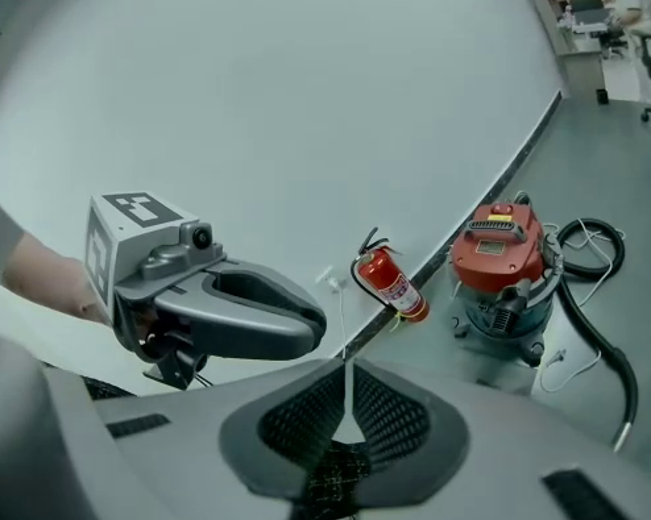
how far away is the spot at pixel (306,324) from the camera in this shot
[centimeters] 11.3
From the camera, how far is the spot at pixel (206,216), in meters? 0.573
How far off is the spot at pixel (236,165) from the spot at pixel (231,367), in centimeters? 81.7
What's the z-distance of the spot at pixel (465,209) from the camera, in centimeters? 83.1
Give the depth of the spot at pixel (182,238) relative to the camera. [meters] 0.137
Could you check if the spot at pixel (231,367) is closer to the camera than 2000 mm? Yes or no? yes
